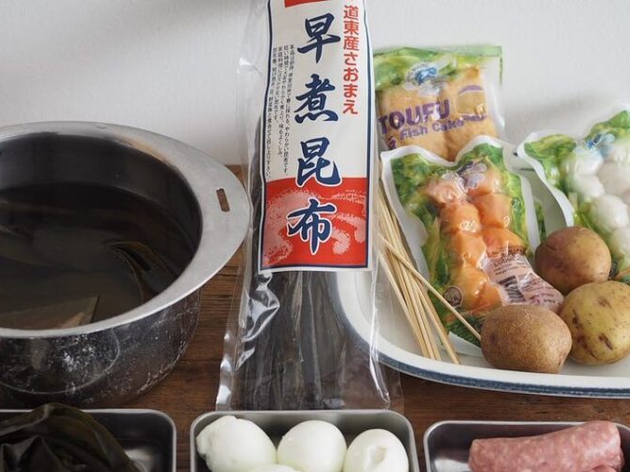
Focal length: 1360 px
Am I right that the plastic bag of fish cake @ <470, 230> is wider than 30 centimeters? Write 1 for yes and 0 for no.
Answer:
0
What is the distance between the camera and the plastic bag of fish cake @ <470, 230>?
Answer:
Roughly 108.4 centimeters.
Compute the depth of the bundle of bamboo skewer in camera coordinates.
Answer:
Roughly 105.6 centimeters.
